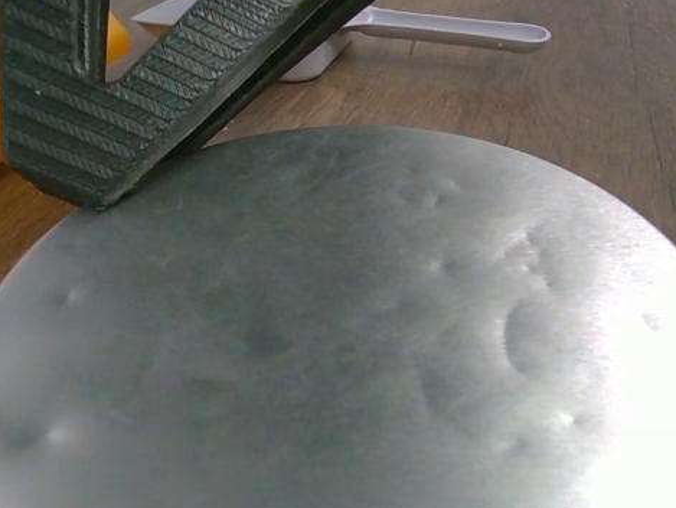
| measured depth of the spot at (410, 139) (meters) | 0.09 |
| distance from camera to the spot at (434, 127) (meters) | 0.24 |
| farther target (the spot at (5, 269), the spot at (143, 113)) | spot at (5, 269) |
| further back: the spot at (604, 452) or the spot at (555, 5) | spot at (555, 5) |
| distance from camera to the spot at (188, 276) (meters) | 0.07 |
